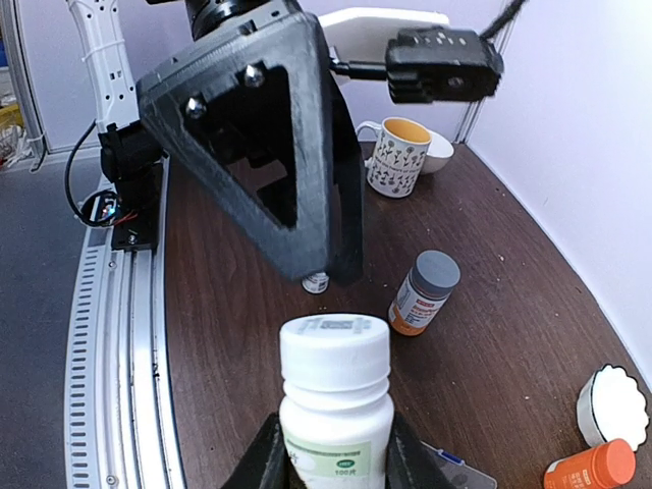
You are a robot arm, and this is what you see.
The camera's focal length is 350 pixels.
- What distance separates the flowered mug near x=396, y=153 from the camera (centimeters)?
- 53.5cm.
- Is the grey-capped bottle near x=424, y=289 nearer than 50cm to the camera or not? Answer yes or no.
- Yes.
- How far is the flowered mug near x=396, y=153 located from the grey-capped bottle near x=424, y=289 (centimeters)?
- 26.6cm.
